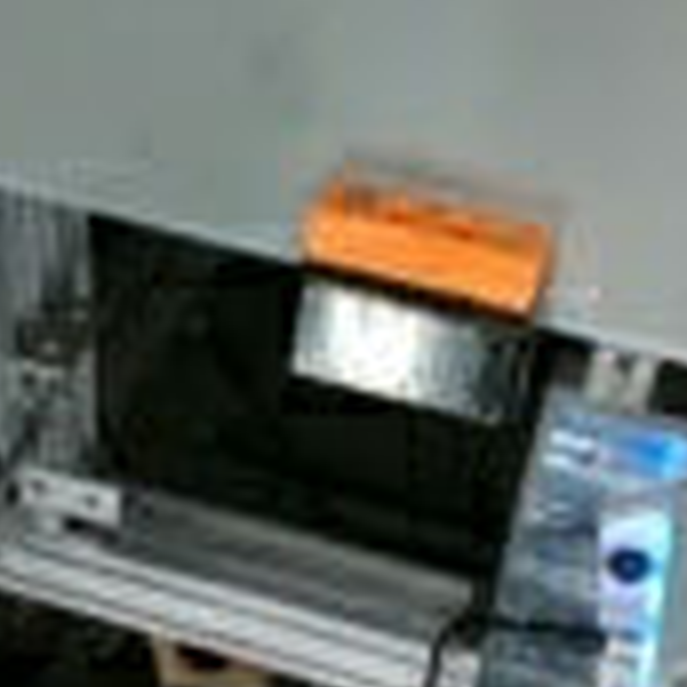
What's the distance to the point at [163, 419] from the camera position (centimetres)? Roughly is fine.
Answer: 152 centimetres
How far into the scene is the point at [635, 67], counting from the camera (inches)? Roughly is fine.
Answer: 10 inches
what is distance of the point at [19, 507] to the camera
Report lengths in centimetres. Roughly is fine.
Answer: 57 centimetres
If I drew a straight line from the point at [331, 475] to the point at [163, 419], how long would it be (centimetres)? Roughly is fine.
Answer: 24 centimetres
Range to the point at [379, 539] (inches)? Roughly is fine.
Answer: 56 inches
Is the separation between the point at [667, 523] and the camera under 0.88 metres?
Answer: yes
